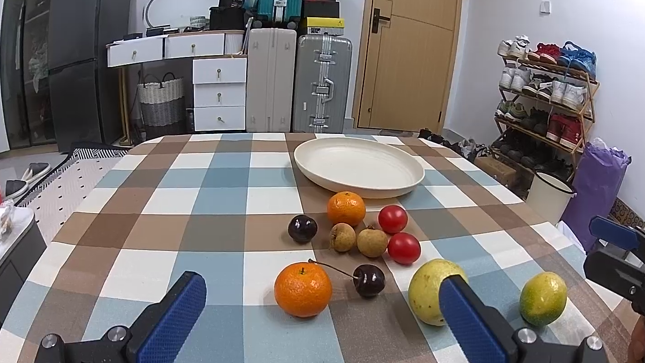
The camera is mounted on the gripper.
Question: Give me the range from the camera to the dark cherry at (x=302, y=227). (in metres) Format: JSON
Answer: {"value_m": 0.26}

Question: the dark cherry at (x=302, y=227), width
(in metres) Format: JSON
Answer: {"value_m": 0.03}

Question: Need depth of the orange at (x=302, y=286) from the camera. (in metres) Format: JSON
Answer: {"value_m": 0.18}

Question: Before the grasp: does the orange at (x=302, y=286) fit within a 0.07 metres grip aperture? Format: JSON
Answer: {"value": true}

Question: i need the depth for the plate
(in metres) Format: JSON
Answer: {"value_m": 0.44}

